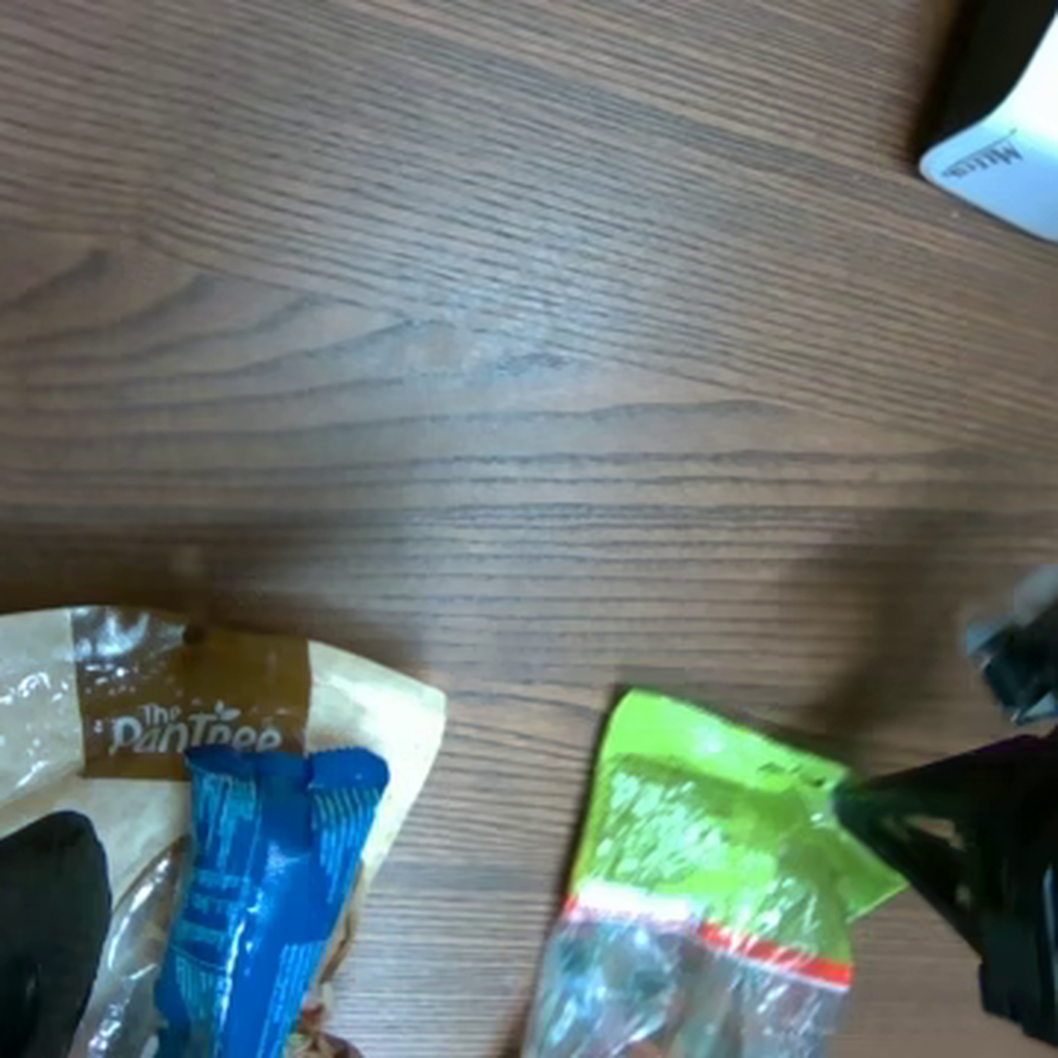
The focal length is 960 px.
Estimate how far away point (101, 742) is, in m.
0.29
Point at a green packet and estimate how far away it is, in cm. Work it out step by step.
Position in the image: (718, 850)
Edge pixels: (717, 949), (772, 741)
Span in pixels = sqrt((772 - 717)^2 + (949 - 741)^2) = 215 px
Actual span: about 9.2 cm
Depth = focal length * actual span / span in pixels = 960 * 9.2 / 215 = 41.1 cm
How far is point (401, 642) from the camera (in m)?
0.34
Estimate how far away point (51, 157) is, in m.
0.28
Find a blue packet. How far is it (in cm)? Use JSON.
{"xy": [280, 806], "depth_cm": 27.0}
